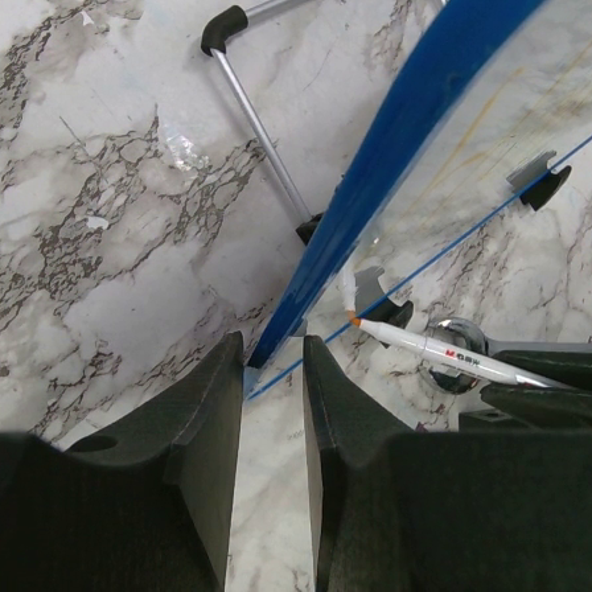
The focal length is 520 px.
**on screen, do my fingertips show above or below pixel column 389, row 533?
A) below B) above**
B)

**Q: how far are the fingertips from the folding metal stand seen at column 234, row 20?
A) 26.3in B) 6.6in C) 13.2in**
B)

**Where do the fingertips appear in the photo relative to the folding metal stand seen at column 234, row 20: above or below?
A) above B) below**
B)

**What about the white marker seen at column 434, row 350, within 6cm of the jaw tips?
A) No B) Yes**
A)

